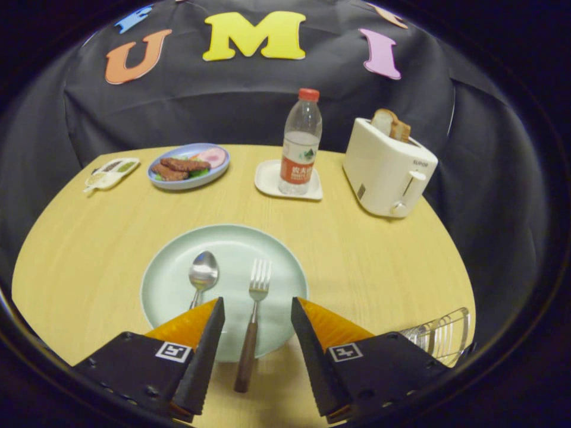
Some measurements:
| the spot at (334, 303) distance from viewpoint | 9 inches |
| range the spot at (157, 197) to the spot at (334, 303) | 16 inches |
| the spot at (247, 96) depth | 20 inches |
